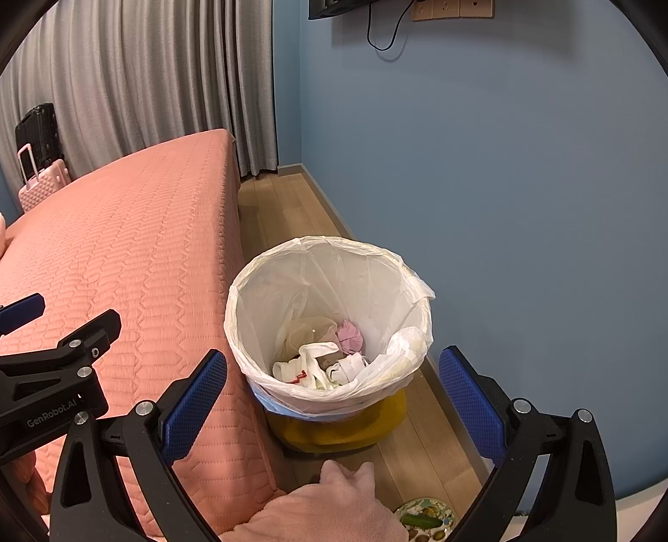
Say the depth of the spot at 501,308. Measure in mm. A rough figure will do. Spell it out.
four hundred forty-six millimetres
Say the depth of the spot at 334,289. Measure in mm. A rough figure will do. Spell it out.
four hundred thirty-six millimetres
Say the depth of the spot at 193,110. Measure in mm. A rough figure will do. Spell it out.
one thousand one hundred eighty-three millimetres
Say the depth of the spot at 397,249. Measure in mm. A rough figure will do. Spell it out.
eight hundred five millimetres
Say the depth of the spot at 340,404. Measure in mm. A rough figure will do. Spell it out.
two hundred thirty-one millimetres
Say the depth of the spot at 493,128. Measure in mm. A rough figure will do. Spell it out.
three hundred forty-nine millimetres
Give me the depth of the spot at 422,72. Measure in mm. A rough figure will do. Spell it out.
four hundred forty-nine millimetres
